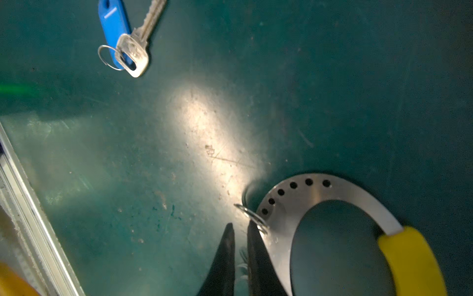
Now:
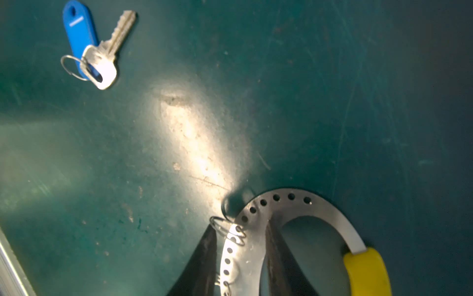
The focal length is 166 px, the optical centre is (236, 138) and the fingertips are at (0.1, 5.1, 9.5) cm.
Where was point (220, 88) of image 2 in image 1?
[255, 63]
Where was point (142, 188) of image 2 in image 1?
[175, 174]
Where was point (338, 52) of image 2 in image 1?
[395, 5]
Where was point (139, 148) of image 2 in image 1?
[172, 134]
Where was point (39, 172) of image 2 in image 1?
[79, 164]
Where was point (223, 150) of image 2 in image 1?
[258, 129]
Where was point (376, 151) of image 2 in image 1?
[445, 116]
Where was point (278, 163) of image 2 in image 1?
[323, 140]
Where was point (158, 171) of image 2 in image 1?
[191, 156]
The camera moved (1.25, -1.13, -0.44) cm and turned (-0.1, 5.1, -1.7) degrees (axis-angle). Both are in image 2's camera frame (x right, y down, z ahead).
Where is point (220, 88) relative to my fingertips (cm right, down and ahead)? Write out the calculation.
In image 1: (255, 63)
Lens distortion: small
With the camera's turn undone = (255, 63) rotated by (0.1, -5.1, 1.7) degrees = (242, 64)
Shift in y = 64 − 88 = -24 px
Pixels from centre = 64 − 138 = -74 px
Depth = (focal length × move down − pixels from centre × move ahead) ÷ shift = (166 × (-1.13) − (-74) × (-0.44)) ÷ (-24) = (-187.58 − 32.56) ÷ (-24) = -220.14 ÷ (-24) = 9.2 cm
Right of the camera ≈ -0.9 cm
Down from the camera ≈ -2.6 cm
From the fingertips = (right, down, depth) − fingertips = (-0.9, -2.6, 9.2) − (0.1, 5.1, 9.5) = (-1.0, -7.7, -0.3) cm
Would the fingertips close on that exact spot? no
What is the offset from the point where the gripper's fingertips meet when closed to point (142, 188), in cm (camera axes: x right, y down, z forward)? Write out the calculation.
In image 1: (175, 174)
Lens distortion: small
With the camera's turn undone = (175, 174) rotated by (0.1, -5.1, 1.7) degrees = (157, 173)
Shift in x = 157 − 142 = 15 px
Pixels from centre = 157 − 236 = -79 px
Depth = (focal length × move right − pixels from centre × move ahead) ÷ shift = (166 × 1.25 − (-79) × (-0.44)) ÷ 15 = (207.5 − 34.76) ÷ 15 = 172.74 ÷ 15 = 11.5 cm
Right of the camera ≈ -6.5 cm
Down from the camera ≈ 3.2 cm
From the fingertips = (right, down, depth) − fingertips = (-6.5, 3.2, 11.5) − (0.1, 5.1, 9.5) = (-6.6, -1.9, 2.0) cm
Would the fingertips close on that exact spot? no
